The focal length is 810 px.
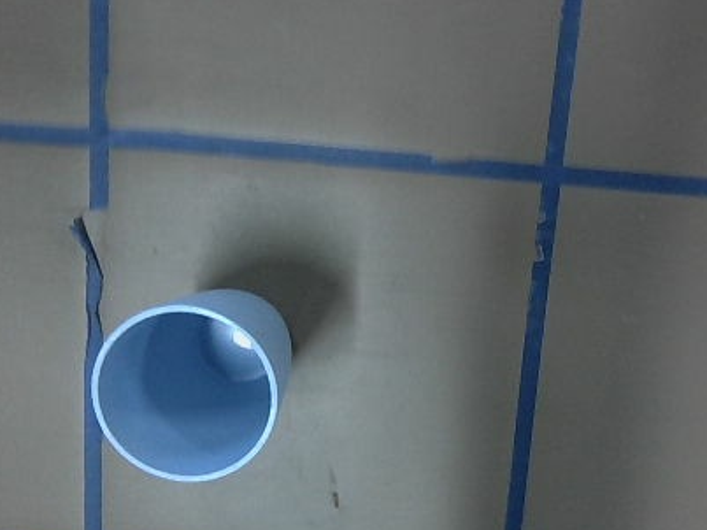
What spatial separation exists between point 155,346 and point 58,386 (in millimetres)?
89

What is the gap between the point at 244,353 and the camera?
456 millimetres

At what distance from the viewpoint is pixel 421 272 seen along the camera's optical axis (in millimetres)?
438

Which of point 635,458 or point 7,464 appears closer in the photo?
point 635,458

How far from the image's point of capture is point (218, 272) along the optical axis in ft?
1.467

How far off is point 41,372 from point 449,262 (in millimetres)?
236

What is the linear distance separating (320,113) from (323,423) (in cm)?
17.1

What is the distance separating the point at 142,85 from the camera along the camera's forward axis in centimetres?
43.4

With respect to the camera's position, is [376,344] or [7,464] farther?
[7,464]

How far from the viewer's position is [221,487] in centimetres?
46.9

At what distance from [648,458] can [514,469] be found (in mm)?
75

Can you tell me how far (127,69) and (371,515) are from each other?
27.7cm

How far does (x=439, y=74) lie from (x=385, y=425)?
0.634 feet

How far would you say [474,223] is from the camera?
1.414 feet

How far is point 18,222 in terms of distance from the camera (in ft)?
1.483

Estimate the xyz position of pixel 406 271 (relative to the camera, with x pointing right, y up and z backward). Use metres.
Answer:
(0.029, -0.003, -0.438)

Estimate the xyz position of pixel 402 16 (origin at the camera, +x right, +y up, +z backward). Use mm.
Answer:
(25, 126, -417)

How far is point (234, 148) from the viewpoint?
43.6 centimetres

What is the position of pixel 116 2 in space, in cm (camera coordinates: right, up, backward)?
(-12.0, 13.3, -42.9)

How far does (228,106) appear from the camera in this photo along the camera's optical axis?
43.2 centimetres
